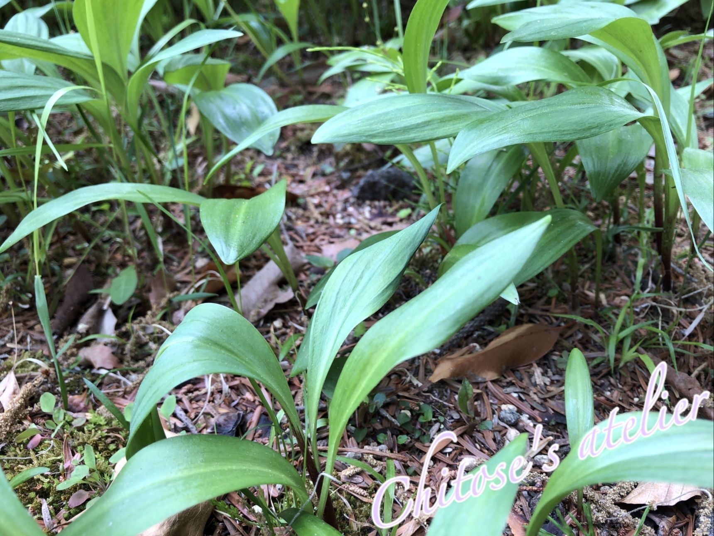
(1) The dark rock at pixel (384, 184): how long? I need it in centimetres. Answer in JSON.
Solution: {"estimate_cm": 6.6}
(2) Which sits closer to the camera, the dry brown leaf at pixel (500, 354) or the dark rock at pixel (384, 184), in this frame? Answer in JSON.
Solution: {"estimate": "dry brown leaf"}
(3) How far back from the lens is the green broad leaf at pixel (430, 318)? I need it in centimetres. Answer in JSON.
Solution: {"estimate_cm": 31.6}
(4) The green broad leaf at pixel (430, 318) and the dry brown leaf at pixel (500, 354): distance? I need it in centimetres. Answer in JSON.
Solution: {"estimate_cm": 18.3}
